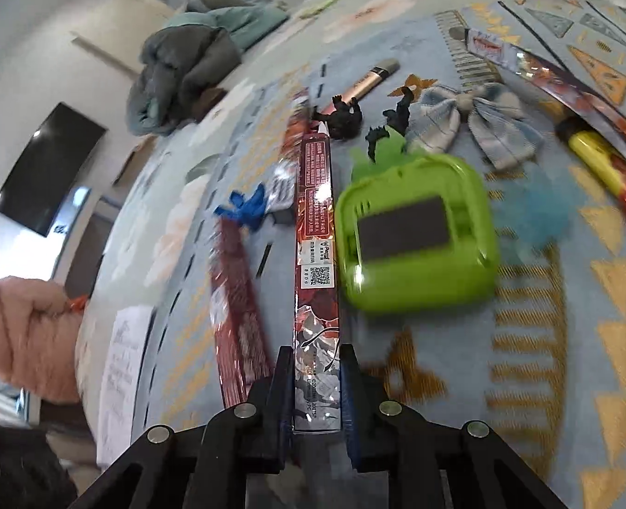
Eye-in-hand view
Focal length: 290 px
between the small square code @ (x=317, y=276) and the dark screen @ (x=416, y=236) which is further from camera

small square code

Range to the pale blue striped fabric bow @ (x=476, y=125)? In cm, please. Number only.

12.7

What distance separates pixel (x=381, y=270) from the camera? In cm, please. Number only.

10.7

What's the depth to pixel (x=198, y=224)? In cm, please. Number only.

30.6

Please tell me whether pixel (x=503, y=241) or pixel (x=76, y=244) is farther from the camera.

pixel (x=76, y=244)

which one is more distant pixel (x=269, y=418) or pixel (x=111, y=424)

pixel (x=111, y=424)

